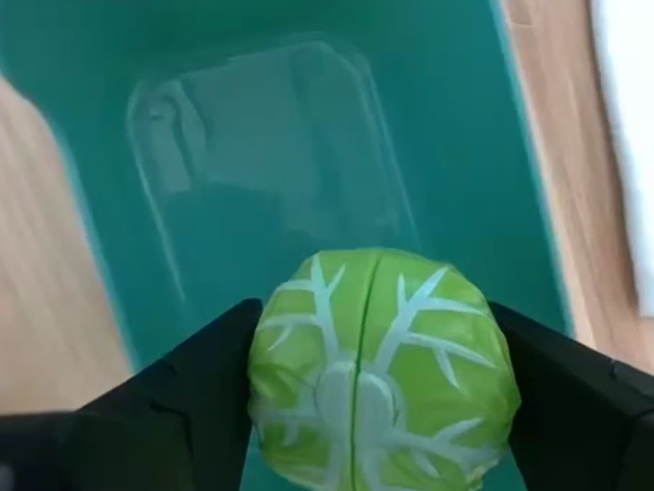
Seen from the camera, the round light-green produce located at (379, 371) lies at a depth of 76 millimeters.
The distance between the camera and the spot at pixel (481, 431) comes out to 73 millimeters.
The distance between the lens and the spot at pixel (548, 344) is 82 millimeters.
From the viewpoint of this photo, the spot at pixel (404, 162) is 152 millimeters away.
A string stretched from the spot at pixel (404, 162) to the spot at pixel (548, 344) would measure 84 millimeters.
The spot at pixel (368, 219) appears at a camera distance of 153 millimeters.
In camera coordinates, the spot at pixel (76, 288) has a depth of 139 millimeters.
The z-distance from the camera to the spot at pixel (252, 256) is 147 millimeters.
